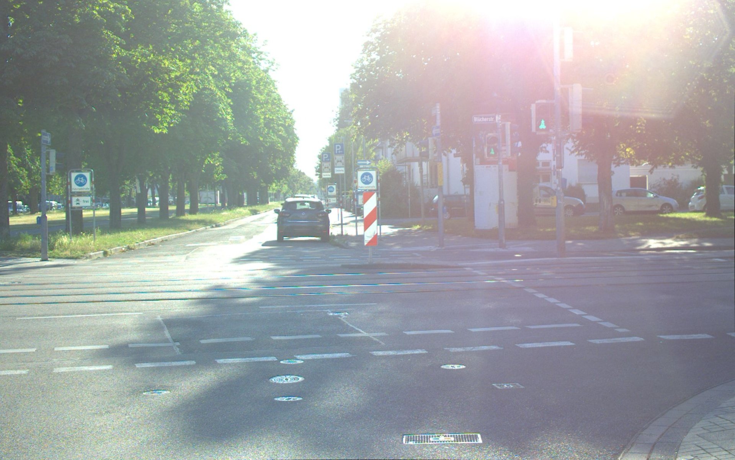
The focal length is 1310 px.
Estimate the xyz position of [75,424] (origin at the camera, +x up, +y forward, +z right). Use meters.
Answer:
(-1.34, 8.88, -1.96)

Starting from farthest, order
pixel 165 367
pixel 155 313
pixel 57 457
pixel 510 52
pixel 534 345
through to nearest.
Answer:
pixel 510 52, pixel 155 313, pixel 534 345, pixel 165 367, pixel 57 457

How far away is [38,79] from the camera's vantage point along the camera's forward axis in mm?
36962

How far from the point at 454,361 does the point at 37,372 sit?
365 cm

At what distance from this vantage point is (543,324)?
1425 centimetres

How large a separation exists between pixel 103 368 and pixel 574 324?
203 inches

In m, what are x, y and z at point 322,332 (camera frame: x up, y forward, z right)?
(-1.12, 13.75, -0.45)

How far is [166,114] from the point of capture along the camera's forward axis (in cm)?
5469

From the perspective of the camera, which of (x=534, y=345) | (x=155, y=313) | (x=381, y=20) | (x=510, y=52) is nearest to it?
(x=534, y=345)

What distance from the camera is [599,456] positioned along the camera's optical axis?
7657 millimetres

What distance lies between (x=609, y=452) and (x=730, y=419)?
1148 millimetres

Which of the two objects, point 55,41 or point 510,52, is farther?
point 55,41

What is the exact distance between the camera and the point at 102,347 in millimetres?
13080

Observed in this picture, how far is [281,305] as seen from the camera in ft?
54.5

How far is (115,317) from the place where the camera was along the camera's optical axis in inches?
615

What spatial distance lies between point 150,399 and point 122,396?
32 centimetres

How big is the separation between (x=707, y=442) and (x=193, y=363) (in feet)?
17.0

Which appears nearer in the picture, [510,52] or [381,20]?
[510,52]

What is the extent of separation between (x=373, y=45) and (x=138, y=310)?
41.4 m

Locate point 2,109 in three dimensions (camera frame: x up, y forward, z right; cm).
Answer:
(315, 3587, -990)

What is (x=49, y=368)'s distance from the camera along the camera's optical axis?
11.6 meters

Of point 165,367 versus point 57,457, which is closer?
point 57,457

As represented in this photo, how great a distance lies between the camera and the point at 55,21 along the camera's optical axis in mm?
37603
